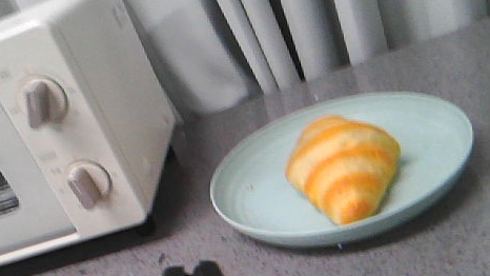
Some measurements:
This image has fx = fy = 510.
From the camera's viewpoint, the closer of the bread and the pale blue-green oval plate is the bread.
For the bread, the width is 8.0 cm.
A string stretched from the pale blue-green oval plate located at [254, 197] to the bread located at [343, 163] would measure 9.8 cm.
